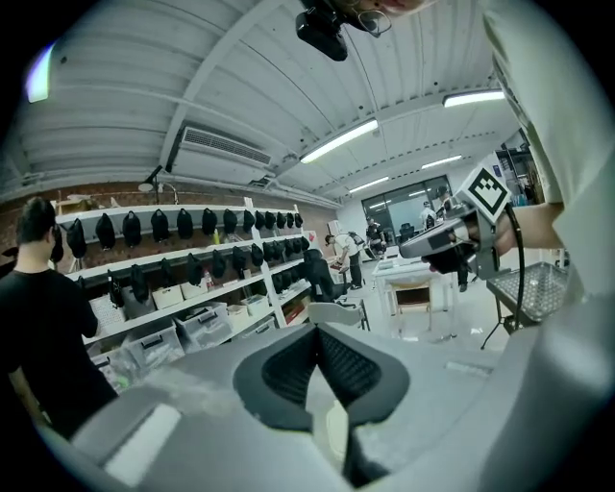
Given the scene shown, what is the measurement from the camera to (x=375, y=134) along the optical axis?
1959mm

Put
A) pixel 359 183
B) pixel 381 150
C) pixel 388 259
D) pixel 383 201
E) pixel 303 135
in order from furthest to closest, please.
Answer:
pixel 383 201, pixel 359 183, pixel 381 150, pixel 303 135, pixel 388 259

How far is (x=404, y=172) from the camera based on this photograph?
12.532ft

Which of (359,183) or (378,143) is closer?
(378,143)

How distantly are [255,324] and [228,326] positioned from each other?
405 mm

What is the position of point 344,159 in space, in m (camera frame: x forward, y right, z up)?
(2.743, 0.696, 1.901)

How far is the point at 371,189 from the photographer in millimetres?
4591

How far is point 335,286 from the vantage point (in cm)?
201.7

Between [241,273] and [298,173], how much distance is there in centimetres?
239.0

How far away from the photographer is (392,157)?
2.845 metres

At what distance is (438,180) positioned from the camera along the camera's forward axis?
368.9cm

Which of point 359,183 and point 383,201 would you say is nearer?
point 359,183

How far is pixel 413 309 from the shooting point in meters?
1.621

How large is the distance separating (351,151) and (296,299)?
9.779 ft

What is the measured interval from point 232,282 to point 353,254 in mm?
2310

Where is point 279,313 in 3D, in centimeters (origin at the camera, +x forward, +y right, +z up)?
(168.2, -40.2, -79.8)

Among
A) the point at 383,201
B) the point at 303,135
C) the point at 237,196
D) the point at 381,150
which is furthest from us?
the point at 383,201

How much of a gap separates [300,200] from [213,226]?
260.6 cm

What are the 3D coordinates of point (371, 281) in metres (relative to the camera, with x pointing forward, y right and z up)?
(3.202, 1.397, -0.741)

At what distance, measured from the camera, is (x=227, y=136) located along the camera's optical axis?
1412mm

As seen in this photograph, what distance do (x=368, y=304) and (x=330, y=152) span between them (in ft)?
9.138

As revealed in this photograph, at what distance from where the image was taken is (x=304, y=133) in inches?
69.40

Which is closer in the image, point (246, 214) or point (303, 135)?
point (246, 214)
